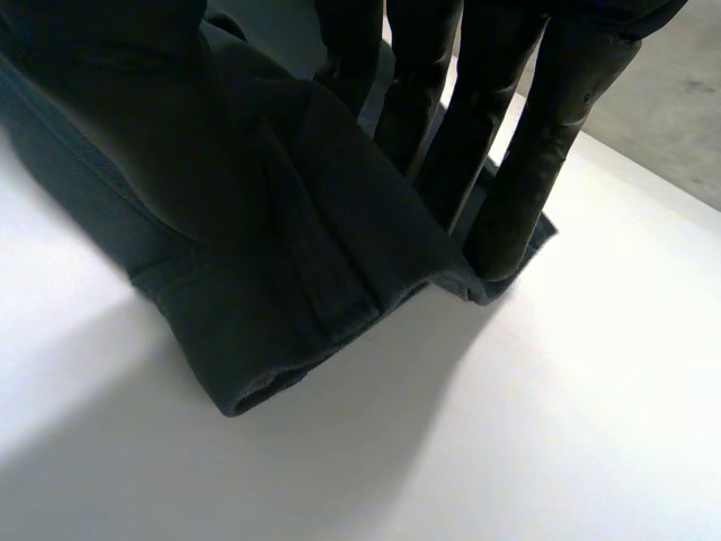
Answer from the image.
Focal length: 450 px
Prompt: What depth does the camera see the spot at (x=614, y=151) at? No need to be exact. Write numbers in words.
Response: Fifty-nine centimetres.

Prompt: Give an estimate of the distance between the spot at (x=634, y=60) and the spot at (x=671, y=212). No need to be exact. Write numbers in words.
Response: Twenty-one centimetres.

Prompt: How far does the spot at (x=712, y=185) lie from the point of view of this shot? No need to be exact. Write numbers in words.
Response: Fifty-eight centimetres.

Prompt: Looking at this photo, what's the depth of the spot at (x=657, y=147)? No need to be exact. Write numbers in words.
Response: Fifty-nine centimetres.

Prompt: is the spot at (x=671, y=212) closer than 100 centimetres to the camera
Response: Yes.

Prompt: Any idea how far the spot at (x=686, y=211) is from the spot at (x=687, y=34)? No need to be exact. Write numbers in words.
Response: Twenty-one centimetres.

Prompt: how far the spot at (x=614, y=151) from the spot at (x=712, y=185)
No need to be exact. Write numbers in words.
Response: Thirteen centimetres.

